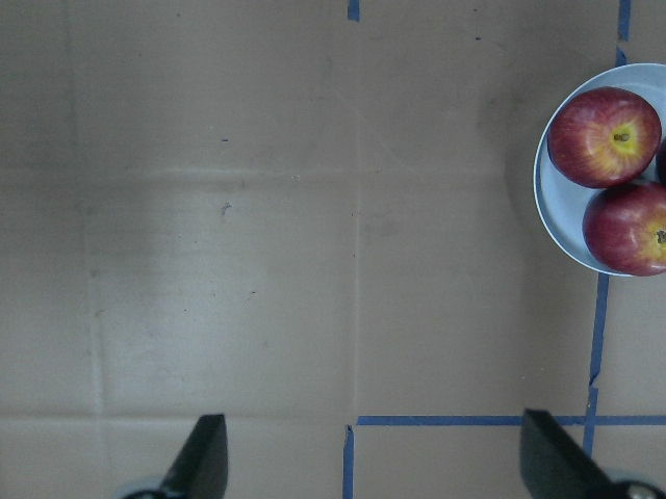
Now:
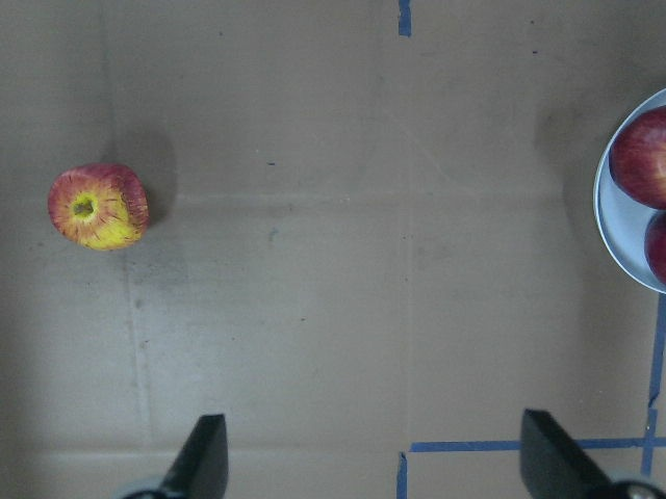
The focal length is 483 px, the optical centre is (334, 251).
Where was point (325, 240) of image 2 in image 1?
[275, 215]
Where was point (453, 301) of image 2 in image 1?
[399, 278]
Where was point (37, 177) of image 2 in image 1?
out of view
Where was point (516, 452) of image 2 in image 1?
[461, 428]
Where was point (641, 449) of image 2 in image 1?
[582, 427]
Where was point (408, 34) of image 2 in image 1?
[357, 19]
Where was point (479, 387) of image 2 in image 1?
[424, 362]
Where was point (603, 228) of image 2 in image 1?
[542, 208]
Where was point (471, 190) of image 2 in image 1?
[417, 170]
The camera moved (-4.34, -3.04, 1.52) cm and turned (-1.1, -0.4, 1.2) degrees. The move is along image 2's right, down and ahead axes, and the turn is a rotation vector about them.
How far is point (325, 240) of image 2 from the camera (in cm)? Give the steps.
Match in image 1: (275, 215)
Lens distortion: small
Without the rotation = (275, 215) rotated by (1.1, 0.4, -1.2) degrees = (277, 207)
Parallax in x = 277 − 325 = -48 px
Pixels from centre = 277 − 334 = -57 px
Depth = (focal length × move right − pixels from centre × move ahead) ÷ parallax = (483 × (-4.34) − (-57) × 1.52) ÷ (-48) = (-2096.22 − (-86.64)) ÷ (-48) = -2009.58 ÷ (-48) = 41.9 cm
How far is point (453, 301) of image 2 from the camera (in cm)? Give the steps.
Match in image 1: (399, 278)
Lens distortion: small
Without the rotation = (399, 278) rotated by (1.1, 0.4, -1.2) degrees = (403, 267)
Parallax in x = 403 − 453 = -50 px
Pixels from centre = 403 − 334 = 69 px
Depth = (focal length × move right − pixels from centre × move ahead) ÷ parallax = (483 × (-4.34) − 69 × 1.52) ÷ (-50) = (-2096.22 − 104.88) ÷ (-50) = -2201.1 ÷ (-50) = 44.0 cm
